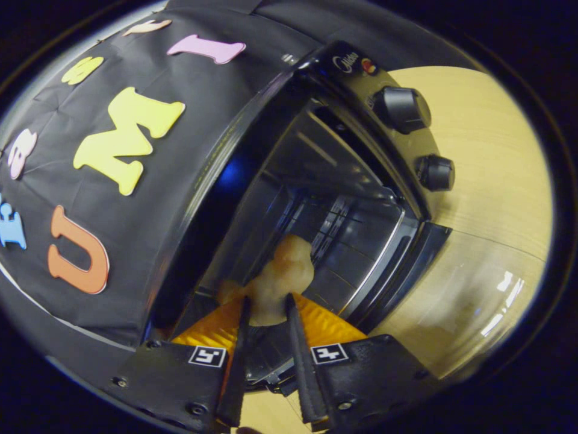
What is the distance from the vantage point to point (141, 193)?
446 millimetres

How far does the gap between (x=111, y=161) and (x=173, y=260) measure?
0.622 m

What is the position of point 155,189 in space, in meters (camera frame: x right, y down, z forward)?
(-0.390, -0.096, 0.463)

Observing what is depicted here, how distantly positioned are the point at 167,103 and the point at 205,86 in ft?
0.462

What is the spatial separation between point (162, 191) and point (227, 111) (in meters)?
0.348

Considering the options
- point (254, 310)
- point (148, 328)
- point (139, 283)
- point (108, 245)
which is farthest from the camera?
point (139, 283)

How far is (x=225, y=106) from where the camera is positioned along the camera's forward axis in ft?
1.616

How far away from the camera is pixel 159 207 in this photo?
47.6cm

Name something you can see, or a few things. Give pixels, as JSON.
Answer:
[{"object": "pale golden pastry", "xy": [281, 275]}]

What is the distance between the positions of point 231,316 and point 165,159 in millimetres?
555

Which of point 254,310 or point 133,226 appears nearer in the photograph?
point 254,310

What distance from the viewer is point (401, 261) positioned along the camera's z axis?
0.162 metres

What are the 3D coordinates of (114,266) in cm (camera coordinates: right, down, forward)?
(-55.3, 18.0, 40.9)

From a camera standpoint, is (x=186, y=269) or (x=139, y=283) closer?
(x=186, y=269)

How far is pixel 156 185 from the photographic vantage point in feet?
1.519

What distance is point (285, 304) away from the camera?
0.385 ft

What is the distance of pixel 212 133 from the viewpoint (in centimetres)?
49.8

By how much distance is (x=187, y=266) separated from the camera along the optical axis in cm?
7.7
